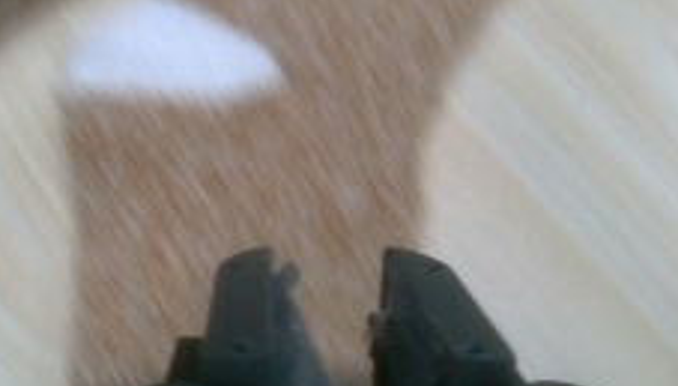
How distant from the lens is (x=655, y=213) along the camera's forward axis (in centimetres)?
19.3

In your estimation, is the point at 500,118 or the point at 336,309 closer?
the point at 336,309

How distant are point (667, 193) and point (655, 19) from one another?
6.2 centimetres

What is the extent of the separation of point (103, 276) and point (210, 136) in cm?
5.4

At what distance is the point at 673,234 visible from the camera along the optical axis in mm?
190

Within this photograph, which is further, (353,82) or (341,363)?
(353,82)

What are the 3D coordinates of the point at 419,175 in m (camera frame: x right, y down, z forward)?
(0.023, -0.005, 0.195)

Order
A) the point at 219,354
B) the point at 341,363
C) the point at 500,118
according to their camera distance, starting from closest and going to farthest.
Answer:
1. the point at 219,354
2. the point at 341,363
3. the point at 500,118

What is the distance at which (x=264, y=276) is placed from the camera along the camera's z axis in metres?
0.099

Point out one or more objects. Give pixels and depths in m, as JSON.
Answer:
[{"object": "flat sock", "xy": [264, 181], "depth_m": 0.192}]

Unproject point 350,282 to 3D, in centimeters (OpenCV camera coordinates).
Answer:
(0.3, 2.5, 17.9)

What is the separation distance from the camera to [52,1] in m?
0.217

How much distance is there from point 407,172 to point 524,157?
0.034m

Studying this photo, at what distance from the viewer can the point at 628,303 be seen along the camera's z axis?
0.591ft

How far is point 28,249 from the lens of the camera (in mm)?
179

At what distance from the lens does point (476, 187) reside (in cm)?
19.4

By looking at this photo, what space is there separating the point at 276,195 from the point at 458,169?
5.4 cm

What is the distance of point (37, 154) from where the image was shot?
19.3 cm
